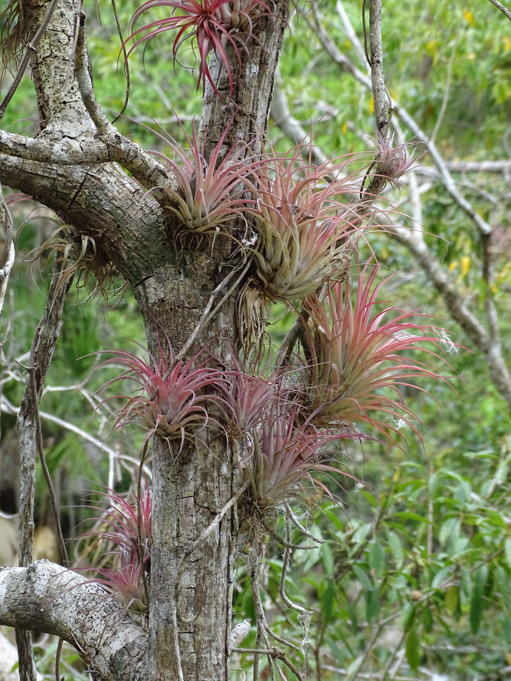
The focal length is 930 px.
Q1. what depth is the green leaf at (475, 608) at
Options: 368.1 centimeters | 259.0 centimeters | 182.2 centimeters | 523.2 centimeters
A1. 182.2 centimeters

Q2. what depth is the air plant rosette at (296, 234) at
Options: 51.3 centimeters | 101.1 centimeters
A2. 101.1 centimeters

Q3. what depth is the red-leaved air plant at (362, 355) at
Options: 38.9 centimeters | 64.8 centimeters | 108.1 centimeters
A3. 108.1 centimeters

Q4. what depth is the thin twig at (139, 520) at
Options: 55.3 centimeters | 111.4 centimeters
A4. 111.4 centimeters

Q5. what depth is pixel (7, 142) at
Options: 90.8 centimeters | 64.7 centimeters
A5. 90.8 centimeters

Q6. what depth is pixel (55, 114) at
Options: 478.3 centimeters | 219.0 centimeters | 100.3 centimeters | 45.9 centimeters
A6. 100.3 centimeters

